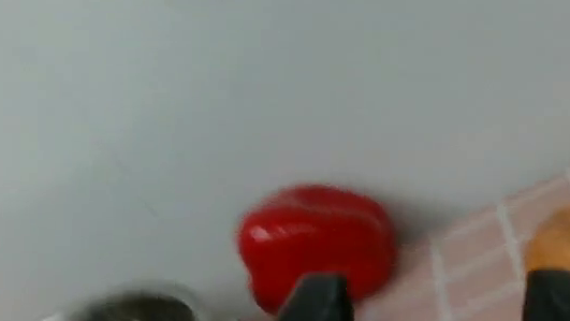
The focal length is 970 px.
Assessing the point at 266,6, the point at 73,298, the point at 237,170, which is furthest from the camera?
the point at 73,298

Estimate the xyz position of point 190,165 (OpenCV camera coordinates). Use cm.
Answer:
(-6.0, 0.3, 63.4)

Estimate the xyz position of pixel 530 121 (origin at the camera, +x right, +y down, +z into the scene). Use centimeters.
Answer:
(15.2, -2.3, 59.0)

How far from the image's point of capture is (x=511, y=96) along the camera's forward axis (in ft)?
1.916

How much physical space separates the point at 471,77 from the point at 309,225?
5.21 inches

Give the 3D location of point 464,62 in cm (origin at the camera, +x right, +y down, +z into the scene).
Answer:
(10.8, -5.9, 57.8)

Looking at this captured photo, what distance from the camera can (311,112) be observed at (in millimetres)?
606

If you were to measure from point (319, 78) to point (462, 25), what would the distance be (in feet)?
0.307

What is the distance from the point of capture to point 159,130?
0.625 metres

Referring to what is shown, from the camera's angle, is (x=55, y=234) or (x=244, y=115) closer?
(x=244, y=115)

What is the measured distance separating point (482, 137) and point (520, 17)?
8.2 centimetres

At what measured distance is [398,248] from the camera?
630 millimetres

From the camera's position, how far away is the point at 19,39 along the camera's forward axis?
608 millimetres

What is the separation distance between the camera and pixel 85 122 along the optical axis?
0.629 meters

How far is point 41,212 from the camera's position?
664mm

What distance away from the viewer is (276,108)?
0.608 m

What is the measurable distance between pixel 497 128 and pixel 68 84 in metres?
0.266

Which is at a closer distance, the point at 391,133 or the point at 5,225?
the point at 391,133

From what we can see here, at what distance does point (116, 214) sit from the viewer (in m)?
0.657

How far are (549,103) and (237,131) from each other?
0.195m

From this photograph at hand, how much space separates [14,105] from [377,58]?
22.8 centimetres

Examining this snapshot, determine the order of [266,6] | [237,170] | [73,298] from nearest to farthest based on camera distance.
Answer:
[266,6], [237,170], [73,298]

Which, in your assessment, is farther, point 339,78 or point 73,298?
point 73,298
